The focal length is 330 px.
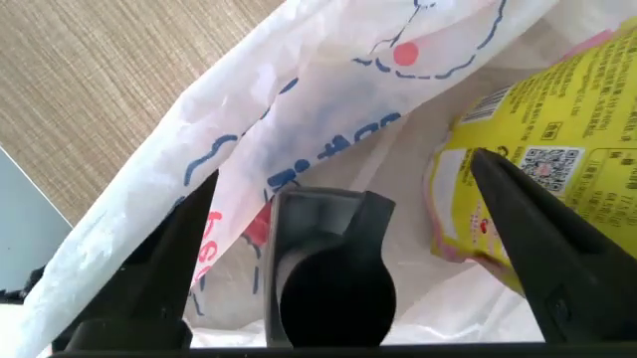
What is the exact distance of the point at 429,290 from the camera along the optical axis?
231 millimetres

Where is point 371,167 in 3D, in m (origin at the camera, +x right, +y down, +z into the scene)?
(0.036, -0.007, 0.220)

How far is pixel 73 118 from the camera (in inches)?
7.10

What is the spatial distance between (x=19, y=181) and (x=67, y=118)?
4.3cm

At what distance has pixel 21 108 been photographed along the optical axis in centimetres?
17.6

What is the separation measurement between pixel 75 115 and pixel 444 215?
218mm

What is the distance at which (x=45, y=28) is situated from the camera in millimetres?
179

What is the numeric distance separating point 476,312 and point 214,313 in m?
0.179

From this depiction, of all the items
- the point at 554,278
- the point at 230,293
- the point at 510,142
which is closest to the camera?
the point at 554,278

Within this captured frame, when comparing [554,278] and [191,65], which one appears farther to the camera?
[191,65]

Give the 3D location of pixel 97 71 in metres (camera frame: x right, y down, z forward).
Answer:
(-0.125, -0.060, 0.183)

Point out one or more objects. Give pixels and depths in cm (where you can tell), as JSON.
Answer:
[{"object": "shopping bag", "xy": [298, 109]}, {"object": "yellow packet", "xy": [542, 158], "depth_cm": 12.9}]

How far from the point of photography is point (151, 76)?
187 millimetres

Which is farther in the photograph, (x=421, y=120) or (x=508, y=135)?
(x=421, y=120)

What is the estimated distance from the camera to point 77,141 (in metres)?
0.180

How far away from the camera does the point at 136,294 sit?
70 mm

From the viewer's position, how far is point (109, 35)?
0.604ft

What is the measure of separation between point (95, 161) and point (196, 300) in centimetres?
10.2
